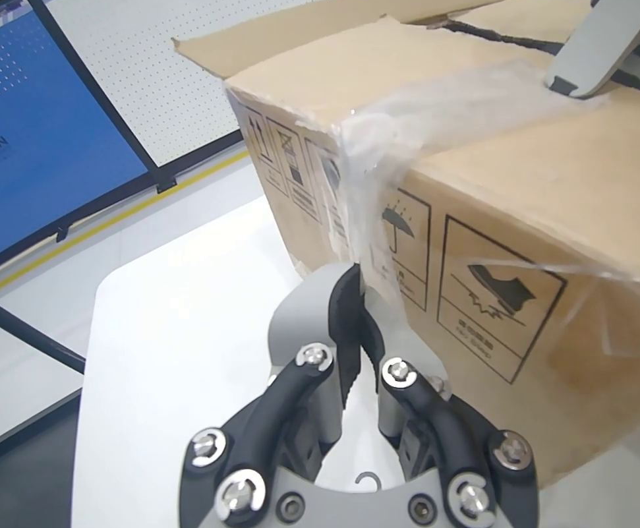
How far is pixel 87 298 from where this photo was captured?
1.581 m

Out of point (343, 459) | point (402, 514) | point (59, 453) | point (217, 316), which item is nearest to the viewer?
point (402, 514)

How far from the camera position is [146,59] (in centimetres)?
186.0

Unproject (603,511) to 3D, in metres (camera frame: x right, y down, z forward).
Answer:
(0.159, 0.140, 0.140)

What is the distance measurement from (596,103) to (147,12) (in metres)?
2.305

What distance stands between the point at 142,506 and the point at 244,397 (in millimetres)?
105

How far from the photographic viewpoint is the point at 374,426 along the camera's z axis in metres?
0.217

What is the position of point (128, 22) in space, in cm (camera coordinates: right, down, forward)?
(-100.0, -125.8, 174.4)

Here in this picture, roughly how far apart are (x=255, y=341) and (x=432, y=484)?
0.865 ft

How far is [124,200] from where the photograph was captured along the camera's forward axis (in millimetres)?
2299

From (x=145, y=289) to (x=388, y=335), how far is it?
0.408 m

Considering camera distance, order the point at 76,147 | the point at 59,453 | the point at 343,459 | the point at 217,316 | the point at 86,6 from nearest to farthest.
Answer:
1. the point at 343,459
2. the point at 217,316
3. the point at 59,453
4. the point at 86,6
5. the point at 76,147

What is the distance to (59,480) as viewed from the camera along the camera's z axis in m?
0.493

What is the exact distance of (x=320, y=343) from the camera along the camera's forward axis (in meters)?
0.090

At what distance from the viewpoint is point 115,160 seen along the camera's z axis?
206.8 cm

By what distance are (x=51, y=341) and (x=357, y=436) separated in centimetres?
54.8

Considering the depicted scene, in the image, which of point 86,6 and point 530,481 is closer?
point 530,481

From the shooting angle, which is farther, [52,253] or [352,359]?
[52,253]

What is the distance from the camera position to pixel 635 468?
0.147m

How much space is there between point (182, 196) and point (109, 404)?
77.46 inches

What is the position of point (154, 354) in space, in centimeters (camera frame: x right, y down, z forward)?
(-17.2, 9.5, 33.5)

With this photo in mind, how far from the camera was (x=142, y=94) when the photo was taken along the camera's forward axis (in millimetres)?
1939

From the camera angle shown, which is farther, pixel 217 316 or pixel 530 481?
pixel 217 316
